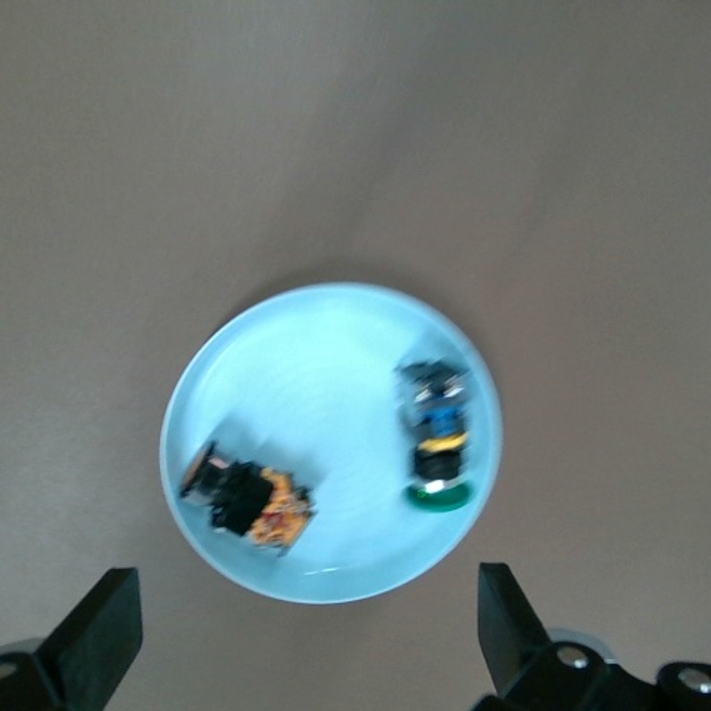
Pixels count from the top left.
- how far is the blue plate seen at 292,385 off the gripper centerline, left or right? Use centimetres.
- It's 2.1 centimetres to the left.
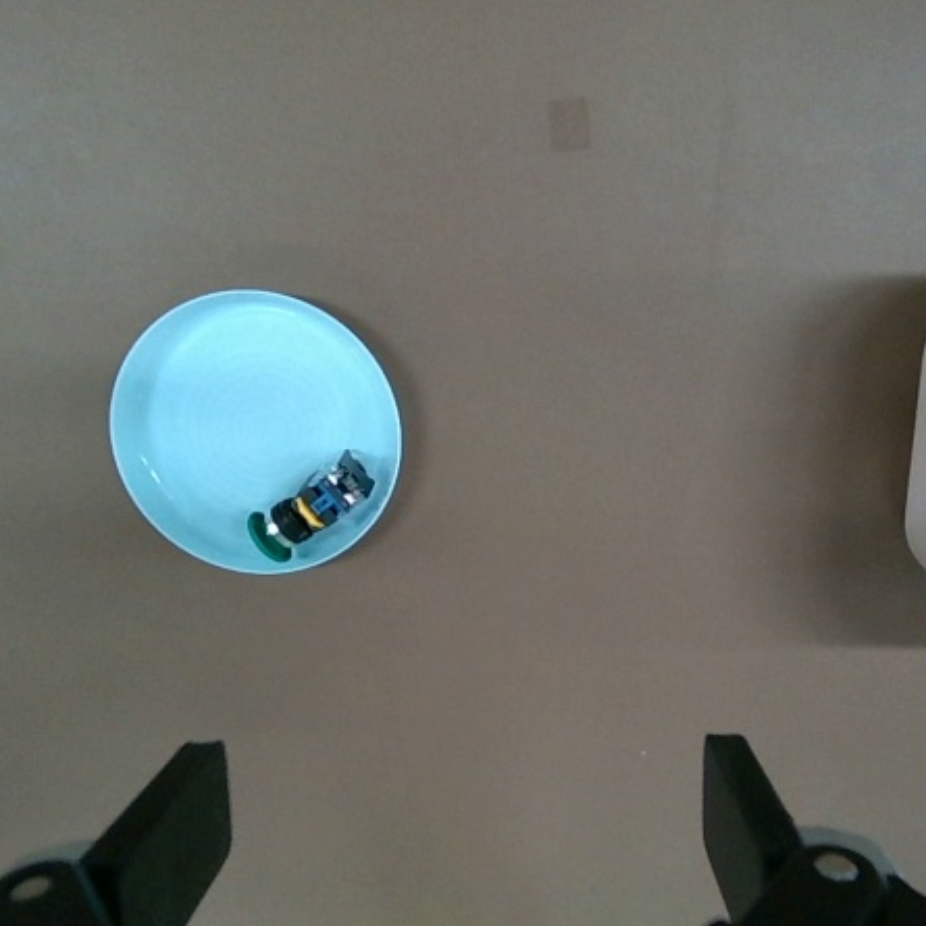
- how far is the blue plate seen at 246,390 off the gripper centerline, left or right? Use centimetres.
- It's 16.9 centimetres to the left.
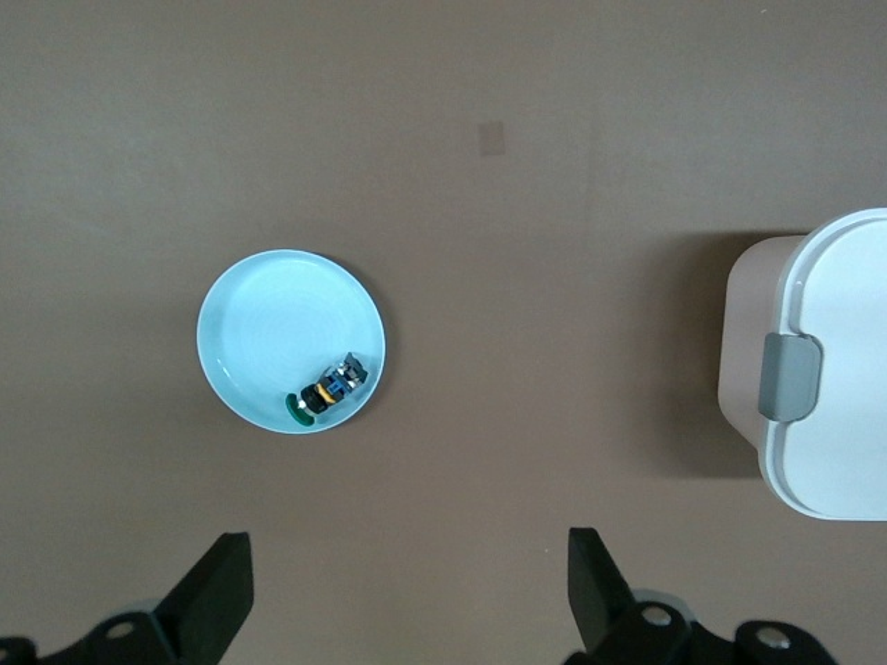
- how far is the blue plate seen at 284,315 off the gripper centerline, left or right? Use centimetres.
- It's 15.3 centimetres to the left.
